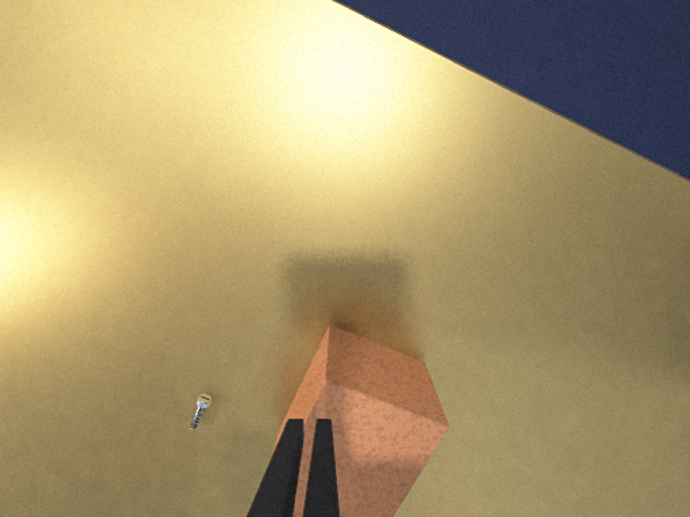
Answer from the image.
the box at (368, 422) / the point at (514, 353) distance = 149 millimetres
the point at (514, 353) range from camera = 317 millimetres
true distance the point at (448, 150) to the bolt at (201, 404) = 281 millimetres
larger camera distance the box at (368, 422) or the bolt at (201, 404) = the bolt
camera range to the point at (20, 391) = 325 millimetres
